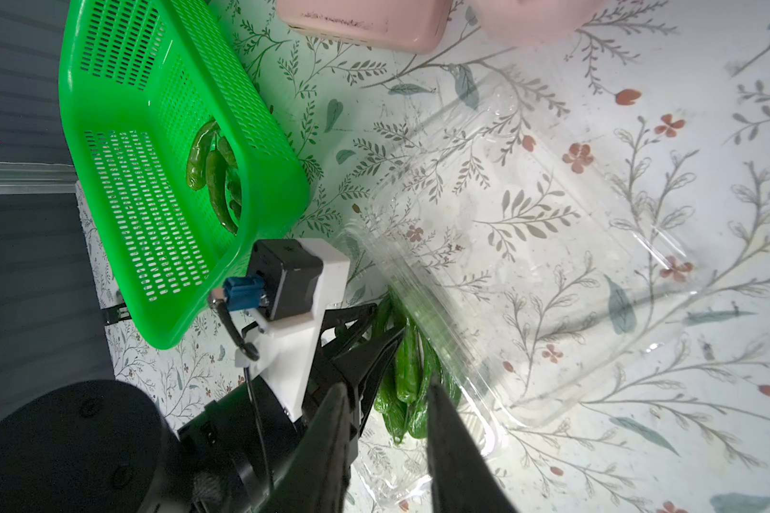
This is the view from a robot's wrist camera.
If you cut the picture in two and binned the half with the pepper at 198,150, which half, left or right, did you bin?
left

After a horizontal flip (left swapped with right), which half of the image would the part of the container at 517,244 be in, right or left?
left

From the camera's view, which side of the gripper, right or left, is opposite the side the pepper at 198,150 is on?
right

